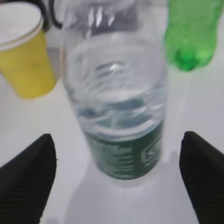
Is the spot at pixel (41, 100) farther from the camera than the spot at pixel (63, 170), or is it the other way around? -> the spot at pixel (41, 100)
Is the spot at pixel (217, 56) farther from the camera than the spot at pixel (73, 188), or is it the other way around? -> the spot at pixel (217, 56)
Is the spot at pixel (16, 109) farther from the camera than the spot at pixel (82, 169), or is it the other way around? -> the spot at pixel (16, 109)
What depth does the camera see the spot at pixel (166, 179) at? (in cm) Round it. -> approximately 16 centimeters
How far off is the spot at pixel (16, 109) from the spot at pixel (82, 169)? (in cm) Round it. -> approximately 9 centimeters
